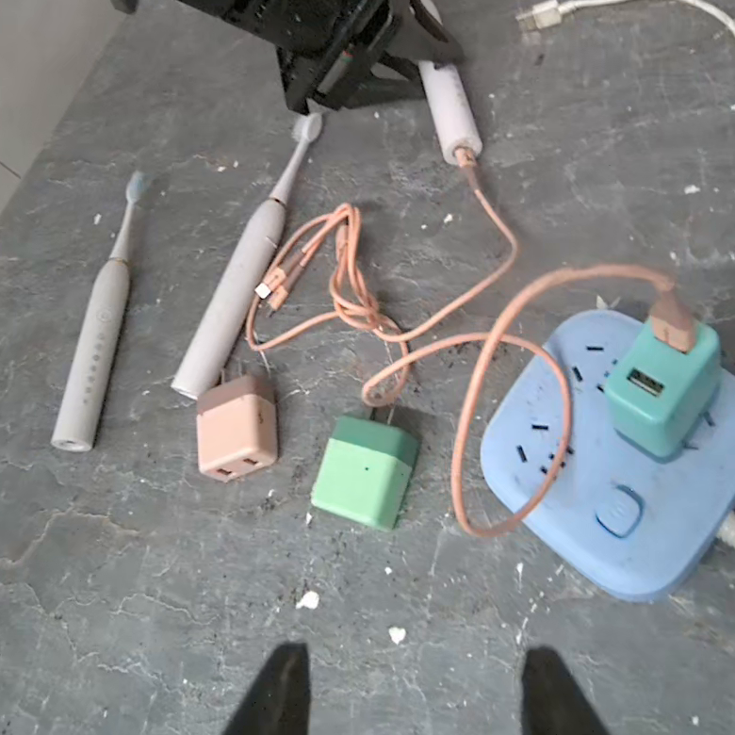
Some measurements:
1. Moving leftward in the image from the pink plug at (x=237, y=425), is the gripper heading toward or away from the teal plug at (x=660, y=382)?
away from
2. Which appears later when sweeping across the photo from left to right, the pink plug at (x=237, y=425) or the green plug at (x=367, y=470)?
the green plug
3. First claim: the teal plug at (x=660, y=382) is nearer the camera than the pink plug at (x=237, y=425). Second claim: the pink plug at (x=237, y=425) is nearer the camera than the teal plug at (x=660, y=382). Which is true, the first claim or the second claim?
the first claim
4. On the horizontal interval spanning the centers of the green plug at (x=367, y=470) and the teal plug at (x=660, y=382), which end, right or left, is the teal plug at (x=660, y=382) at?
right
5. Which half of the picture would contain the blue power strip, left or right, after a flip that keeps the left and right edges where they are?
right
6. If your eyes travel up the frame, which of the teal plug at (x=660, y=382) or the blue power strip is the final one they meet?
the teal plug
